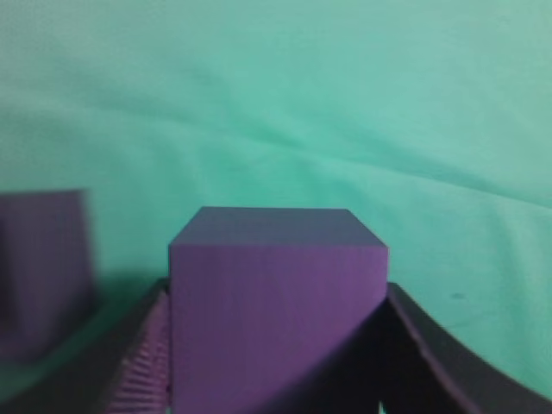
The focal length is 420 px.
Query: Please compare the cube groove at pixel 43,271 and the cube block at pixel 277,292 and say which is nearer to the camera.
Result: The cube block.
Query: Estimate the true distance between point 504,123 and the cube block at pixel 277,292. Roughly is fine.
Result: 9 in.
Query: In this image, which is closer: point 329,313 or point 54,25?
Result: Point 329,313.
Query: In the actual world, point 511,342 is how far from the cube groove at pixel 43,271? Roughly is fine.
Result: 11 in.
Query: Which lies at a shorter distance from the camera: point 511,342 or point 446,358?
Result: Point 446,358.
